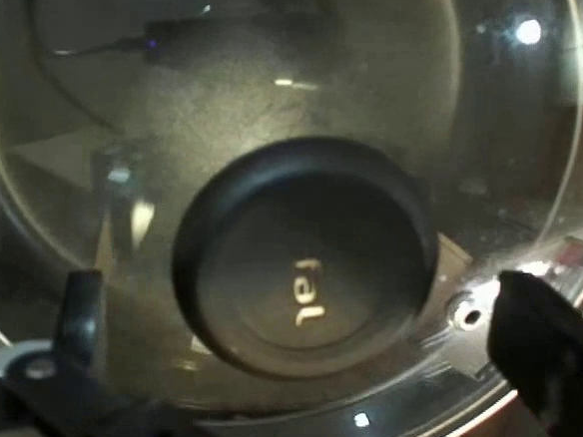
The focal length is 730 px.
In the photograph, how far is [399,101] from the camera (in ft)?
0.927

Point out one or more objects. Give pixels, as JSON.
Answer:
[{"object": "silvery glass lid", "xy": [220, 98]}]

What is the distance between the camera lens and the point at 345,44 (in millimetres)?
279

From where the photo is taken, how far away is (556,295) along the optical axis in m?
0.155

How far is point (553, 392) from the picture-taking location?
0.148 meters

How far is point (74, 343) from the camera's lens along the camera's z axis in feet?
0.401

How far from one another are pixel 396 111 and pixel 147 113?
0.306ft

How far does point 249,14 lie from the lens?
27.3 centimetres

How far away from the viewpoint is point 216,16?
0.889ft

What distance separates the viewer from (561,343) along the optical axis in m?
0.144

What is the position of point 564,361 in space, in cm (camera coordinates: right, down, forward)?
(4.9, 2.6, 14.4)

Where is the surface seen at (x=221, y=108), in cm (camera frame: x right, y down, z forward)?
(-2.7, -4.3, 28.2)
